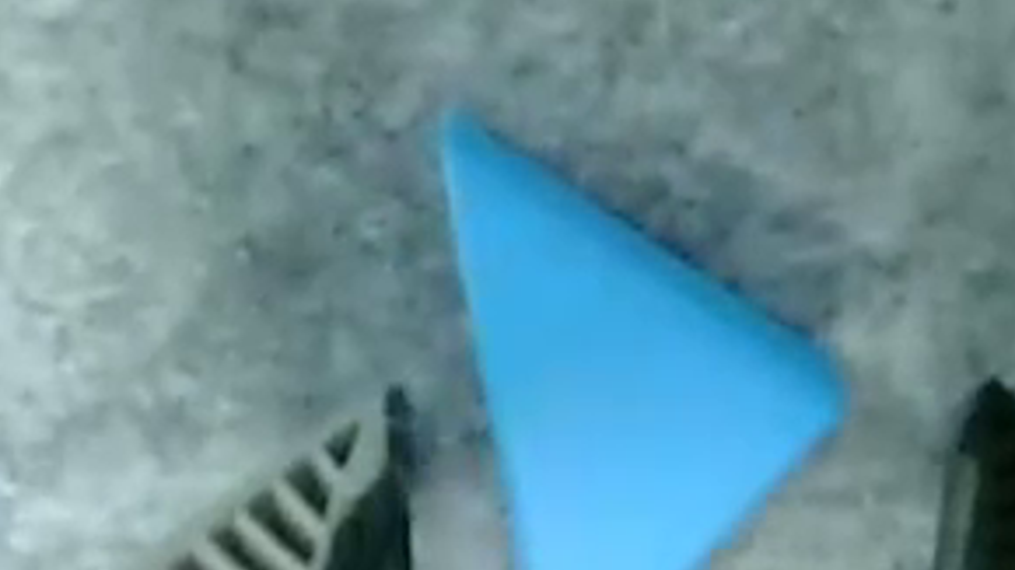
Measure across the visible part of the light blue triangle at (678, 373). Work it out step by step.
Physical size ≈ 2.4 cm
Opposite edges: (487, 411), (820, 346)
Apparent size = sqrt((820 - 487)^2 + (411 - 346)^2) = 339 px
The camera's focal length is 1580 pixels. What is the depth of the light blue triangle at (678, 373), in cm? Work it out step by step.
Depth = focal length * physical size / apparent size = 1580 * 2.4 / 339 = 11.2 cm
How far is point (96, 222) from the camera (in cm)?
10.9
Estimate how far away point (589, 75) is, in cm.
10.5
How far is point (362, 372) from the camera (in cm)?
11.4
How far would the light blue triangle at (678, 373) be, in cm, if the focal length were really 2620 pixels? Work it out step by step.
Depth = focal length * physical size / apparent size = 2620 * 2.4 / 339 = 18.5 cm
